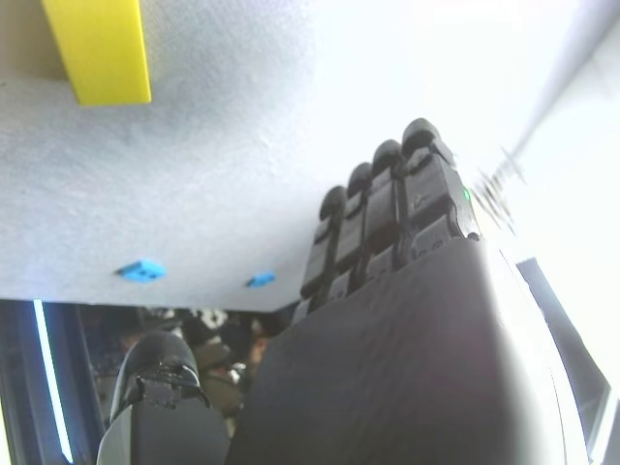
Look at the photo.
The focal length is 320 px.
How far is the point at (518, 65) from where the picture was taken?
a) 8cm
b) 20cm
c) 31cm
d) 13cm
c
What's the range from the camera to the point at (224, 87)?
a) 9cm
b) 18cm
b
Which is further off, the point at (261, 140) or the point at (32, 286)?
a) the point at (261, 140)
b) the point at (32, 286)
b
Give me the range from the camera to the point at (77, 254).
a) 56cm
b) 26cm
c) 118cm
b
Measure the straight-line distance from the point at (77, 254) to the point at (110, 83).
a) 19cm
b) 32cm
a
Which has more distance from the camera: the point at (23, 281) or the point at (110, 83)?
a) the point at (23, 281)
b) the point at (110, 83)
a
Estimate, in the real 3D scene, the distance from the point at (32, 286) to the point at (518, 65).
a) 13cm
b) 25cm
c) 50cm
c
